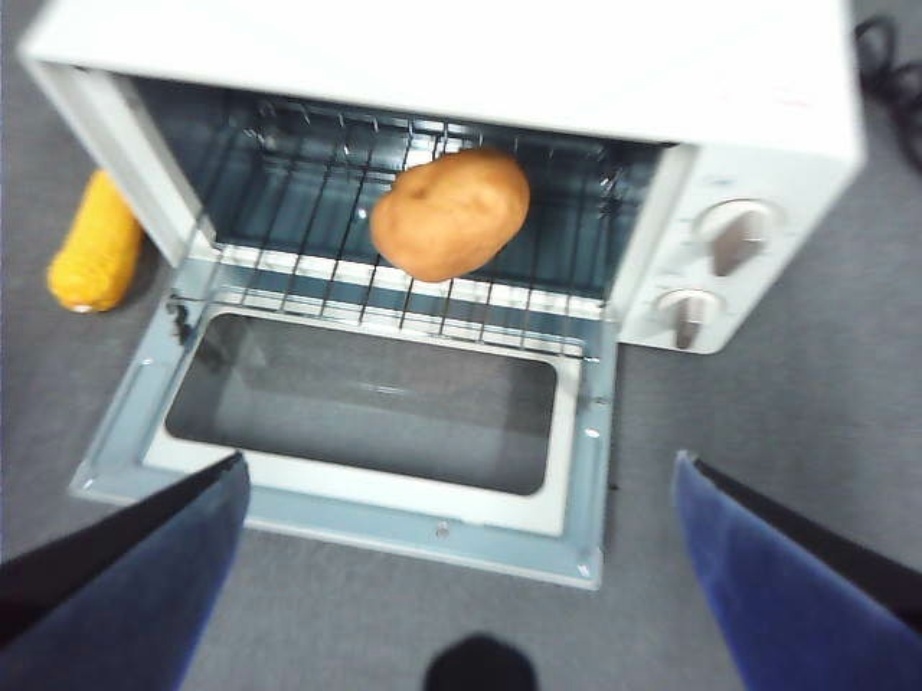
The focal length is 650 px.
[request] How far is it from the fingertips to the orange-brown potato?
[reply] 219 mm.
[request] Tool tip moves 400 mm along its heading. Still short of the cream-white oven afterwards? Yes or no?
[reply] No.
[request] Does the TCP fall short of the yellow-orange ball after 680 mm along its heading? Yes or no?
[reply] No.
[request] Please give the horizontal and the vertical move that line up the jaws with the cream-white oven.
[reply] 16 mm left and 85 mm up.
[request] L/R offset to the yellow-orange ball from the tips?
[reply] 248 mm left.
